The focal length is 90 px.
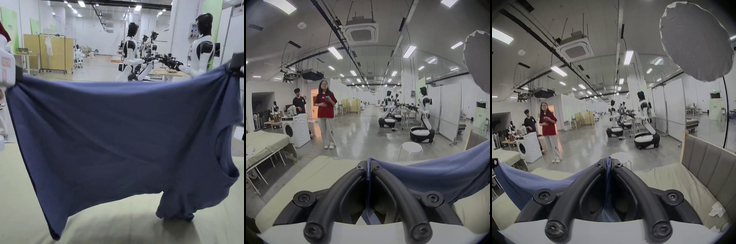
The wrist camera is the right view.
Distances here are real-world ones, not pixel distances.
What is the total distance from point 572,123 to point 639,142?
21.097 ft

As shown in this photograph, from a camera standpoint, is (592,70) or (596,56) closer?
(596,56)

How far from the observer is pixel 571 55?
7.516 feet

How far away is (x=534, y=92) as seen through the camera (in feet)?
14.931

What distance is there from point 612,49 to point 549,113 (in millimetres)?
5160

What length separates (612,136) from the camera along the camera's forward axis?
3763 mm

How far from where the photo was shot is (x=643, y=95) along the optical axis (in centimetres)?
225.1

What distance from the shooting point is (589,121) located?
7.389m

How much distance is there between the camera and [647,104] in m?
2.104

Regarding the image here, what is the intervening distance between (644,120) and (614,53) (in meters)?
5.315

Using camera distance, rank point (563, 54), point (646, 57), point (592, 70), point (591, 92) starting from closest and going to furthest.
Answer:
point (563, 54), point (646, 57), point (592, 70), point (591, 92)

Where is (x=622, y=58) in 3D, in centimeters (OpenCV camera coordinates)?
(65.2, -456.4, 547.1)

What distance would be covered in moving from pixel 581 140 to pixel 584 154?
1585 mm

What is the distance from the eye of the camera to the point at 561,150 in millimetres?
2818

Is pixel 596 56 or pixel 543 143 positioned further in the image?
pixel 596 56

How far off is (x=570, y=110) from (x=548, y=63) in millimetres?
4347

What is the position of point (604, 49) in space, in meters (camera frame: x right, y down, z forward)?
(-0.544, -4.401, 4.282)

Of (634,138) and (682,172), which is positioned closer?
(682,172)

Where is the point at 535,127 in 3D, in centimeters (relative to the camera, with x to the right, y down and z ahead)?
(-283.9, 21.1, 243.7)

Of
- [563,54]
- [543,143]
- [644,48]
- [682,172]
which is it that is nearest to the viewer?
[682,172]

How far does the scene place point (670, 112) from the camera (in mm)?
2565

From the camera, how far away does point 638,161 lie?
5.879 feet

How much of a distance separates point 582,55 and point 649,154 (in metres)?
3.715
